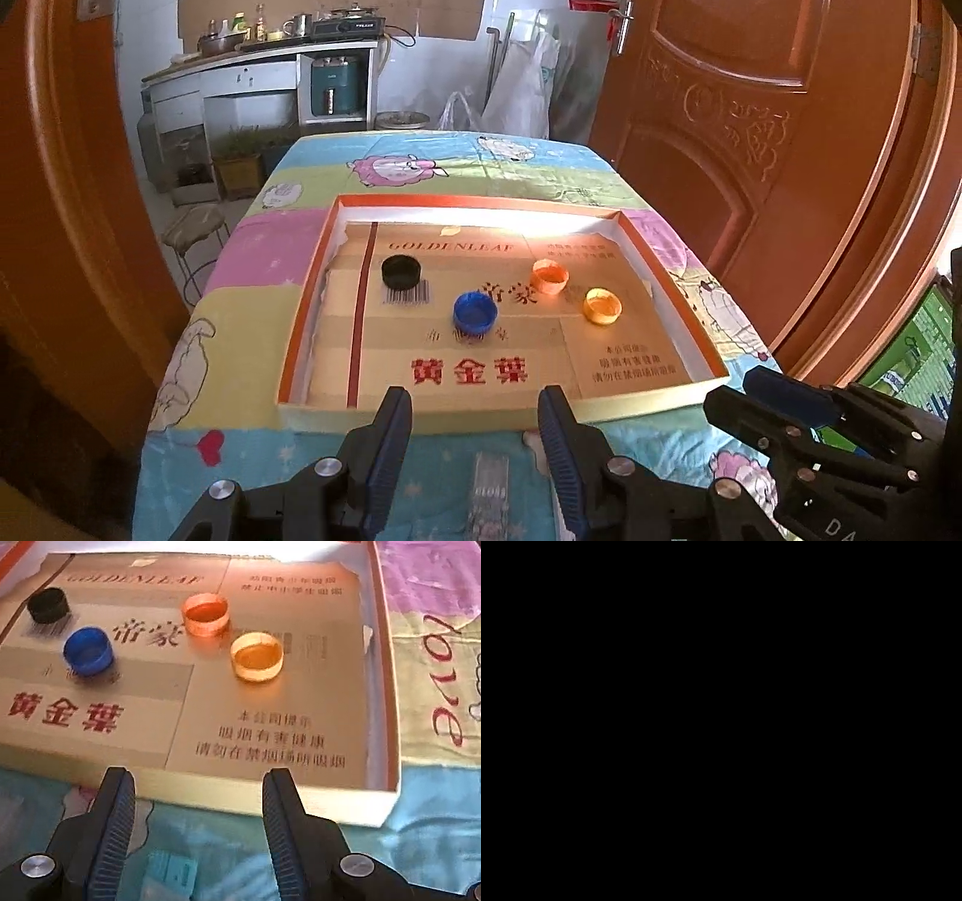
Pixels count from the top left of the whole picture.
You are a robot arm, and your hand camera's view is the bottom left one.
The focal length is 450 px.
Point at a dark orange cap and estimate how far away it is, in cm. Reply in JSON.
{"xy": [205, 614], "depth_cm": 29.4}
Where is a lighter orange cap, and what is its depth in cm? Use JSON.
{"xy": [257, 657], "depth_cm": 26.1}
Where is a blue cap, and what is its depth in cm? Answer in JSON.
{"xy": [87, 649], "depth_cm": 27.3}
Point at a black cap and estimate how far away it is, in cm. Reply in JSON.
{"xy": [49, 606], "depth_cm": 30.7}
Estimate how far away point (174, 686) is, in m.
0.262
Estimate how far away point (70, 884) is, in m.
0.075
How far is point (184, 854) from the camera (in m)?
0.191
